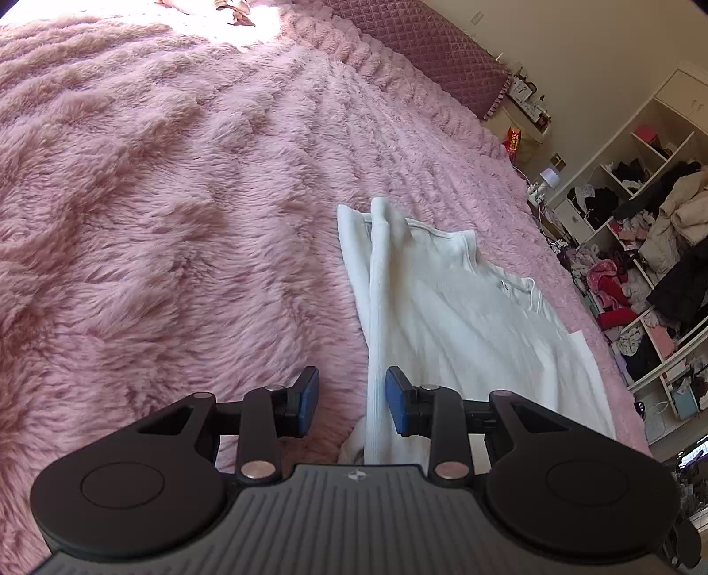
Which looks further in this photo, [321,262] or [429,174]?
[429,174]

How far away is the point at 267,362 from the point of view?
14.9cm

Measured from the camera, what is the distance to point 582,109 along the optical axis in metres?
1.734

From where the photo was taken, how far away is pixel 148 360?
0.114m

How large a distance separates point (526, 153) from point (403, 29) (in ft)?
3.554

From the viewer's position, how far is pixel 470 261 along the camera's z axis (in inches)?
15.16

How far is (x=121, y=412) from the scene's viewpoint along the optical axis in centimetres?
9.5

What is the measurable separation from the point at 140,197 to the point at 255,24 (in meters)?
1.102

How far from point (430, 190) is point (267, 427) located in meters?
0.511

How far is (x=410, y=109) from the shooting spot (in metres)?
1.155

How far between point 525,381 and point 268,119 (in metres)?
0.395

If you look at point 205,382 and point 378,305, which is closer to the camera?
point 205,382

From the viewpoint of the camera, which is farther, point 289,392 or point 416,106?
point 416,106

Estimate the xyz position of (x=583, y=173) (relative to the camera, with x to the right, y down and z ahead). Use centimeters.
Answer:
(191.9, -102.2, 215.1)

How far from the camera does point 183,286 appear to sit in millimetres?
145

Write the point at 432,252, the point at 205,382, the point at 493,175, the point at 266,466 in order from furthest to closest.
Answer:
the point at 493,175 → the point at 432,252 → the point at 205,382 → the point at 266,466

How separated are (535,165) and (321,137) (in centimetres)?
238.4

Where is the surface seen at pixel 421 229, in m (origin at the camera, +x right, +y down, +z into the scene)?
(0.074, -0.073, 0.360)

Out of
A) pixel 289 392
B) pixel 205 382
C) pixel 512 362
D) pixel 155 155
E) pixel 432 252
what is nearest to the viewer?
pixel 289 392

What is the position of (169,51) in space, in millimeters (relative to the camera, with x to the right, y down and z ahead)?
(-254, -334, 305)

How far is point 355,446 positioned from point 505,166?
1.514 meters

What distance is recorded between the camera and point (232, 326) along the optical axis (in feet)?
0.495

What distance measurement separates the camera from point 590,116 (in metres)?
1.771
